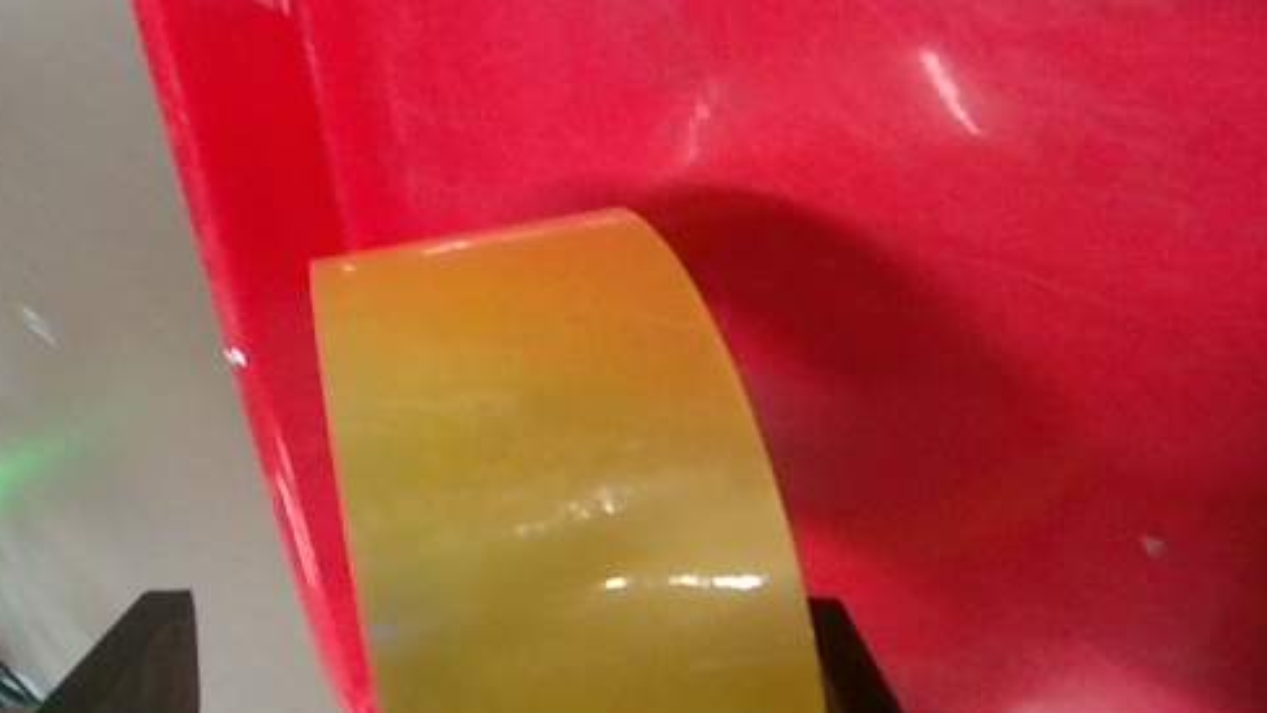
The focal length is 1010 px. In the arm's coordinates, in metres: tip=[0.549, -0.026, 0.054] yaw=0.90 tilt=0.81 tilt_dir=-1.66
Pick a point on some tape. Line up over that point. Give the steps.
Tape: pixel (602, 693)
Spot straight below the gripper: (697, 448)
Gap right in the image ≈ 0.036 m (as if seen from straight overhead; perspective puts the point's pixel left of the landing spot)
Gap up in the image ≈ 0.035 m (as if seen from straight overhead; perspective puts the point's pixel below the landing spot)
Image right, in the arm's axes = (cos(yaw), sin(yaw)) = (cos(0.90), sin(0.90)) = (0.622, 0.783)
Image up, in the arm's axes = (-sin(yaw), cos(yaw)) = (-0.783, 0.622)
Move = gap right * image right + gap up * image up = 0.036 * (0.622, 0.783) + 0.035 * (-0.783, 0.622) = (-0.005, 0.050) m
Target = tip + move = (0.549, -0.026) + (-0.005, 0.050) = (0.544, 0.024) m
Distance to move = sqrt((-0.005)^2 + 0.050^2) = 0.050 m
Lined up before the move (within 0.02 m)? 0.050 >= 0.02, so no
